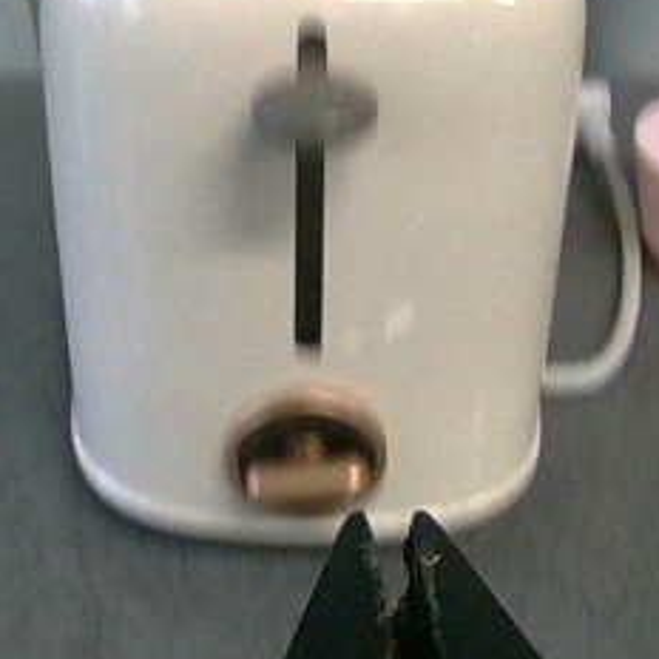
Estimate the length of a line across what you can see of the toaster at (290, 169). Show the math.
True size ≈ 11.8 cm
Edge pixels: (52, 169), (569, 169)
Size in pixels = 569 − 52 = 517 px
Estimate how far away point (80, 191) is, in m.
0.256
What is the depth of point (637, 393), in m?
0.366
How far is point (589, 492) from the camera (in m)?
0.325
